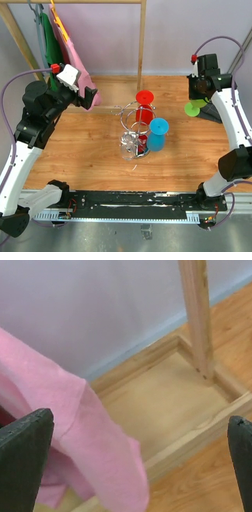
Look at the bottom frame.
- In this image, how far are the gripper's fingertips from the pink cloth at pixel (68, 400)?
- Around 3.9 inches to the pink cloth at pixel (68, 400).
